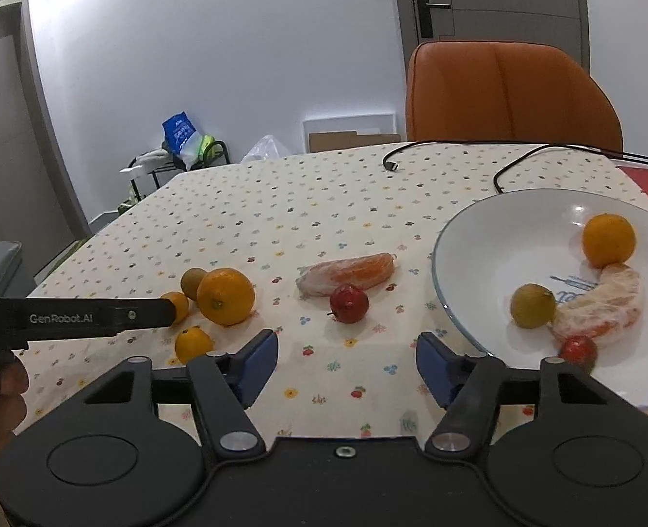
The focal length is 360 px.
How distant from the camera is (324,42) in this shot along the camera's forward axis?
4.845 ft

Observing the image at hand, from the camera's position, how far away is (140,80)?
70.57 inches

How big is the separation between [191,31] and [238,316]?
1.951 meters

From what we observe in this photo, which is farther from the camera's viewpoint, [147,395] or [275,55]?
[275,55]

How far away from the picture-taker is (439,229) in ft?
0.992

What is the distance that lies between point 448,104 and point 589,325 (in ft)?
1.601

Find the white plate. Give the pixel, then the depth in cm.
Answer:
(447, 280), 19.5 cm

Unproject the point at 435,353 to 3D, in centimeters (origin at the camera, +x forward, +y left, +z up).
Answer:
(10.7, -3.4, -2.8)

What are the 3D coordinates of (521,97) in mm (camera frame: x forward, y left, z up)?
(573, -379, 321)

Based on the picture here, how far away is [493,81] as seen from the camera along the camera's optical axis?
1.864 feet

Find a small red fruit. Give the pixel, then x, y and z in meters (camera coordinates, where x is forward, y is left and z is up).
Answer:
[349,303], at (0.221, -0.015, -0.024)

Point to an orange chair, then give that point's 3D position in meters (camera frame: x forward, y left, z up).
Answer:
[510,90], at (0.576, -0.358, 0.333)

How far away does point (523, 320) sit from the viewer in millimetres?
181

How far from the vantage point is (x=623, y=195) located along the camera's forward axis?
29.9cm

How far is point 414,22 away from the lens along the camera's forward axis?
1.308 metres

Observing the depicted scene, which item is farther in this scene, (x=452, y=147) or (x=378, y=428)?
(x=452, y=147)

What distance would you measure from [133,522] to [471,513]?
0.155 ft

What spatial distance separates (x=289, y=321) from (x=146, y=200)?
0.409 metres

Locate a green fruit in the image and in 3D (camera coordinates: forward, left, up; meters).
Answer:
(532,305), at (0.175, -0.114, -0.024)

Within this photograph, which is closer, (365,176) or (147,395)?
(147,395)

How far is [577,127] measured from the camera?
1.794 ft
